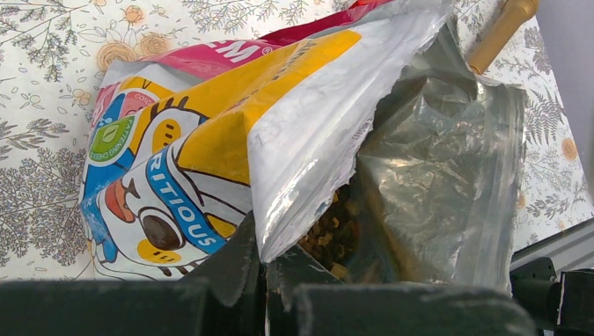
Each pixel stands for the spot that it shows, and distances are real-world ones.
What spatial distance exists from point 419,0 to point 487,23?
0.590 meters

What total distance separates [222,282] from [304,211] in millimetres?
40

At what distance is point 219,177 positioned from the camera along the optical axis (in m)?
0.138

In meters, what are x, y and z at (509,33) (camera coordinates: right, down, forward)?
(0.335, -0.213, 0.623)

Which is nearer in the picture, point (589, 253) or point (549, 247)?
point (549, 247)

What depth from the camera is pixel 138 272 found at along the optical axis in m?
0.216

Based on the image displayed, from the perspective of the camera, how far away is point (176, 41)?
402mm

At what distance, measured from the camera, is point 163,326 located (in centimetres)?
3.1

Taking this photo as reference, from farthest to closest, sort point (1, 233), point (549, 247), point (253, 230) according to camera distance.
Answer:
point (549, 247) > point (1, 233) > point (253, 230)

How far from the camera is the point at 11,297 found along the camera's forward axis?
0.102 feet

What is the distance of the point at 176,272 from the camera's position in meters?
0.195

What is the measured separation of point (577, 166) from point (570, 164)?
0.063 feet

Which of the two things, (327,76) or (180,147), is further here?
(180,147)

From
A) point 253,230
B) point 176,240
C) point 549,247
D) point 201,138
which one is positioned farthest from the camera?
point 549,247

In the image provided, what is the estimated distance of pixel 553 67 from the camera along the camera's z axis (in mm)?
728

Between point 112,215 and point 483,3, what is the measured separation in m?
0.687

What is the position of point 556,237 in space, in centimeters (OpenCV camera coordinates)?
(42.0, 11.4, 64.0)

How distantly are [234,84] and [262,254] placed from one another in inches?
3.81

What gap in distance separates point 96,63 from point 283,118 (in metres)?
0.326

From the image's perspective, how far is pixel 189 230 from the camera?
0.167 metres

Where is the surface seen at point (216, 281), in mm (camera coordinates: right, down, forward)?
(-17, 24, 78)

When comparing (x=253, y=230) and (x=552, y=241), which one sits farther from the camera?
(x=552, y=241)

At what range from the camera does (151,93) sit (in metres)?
0.246
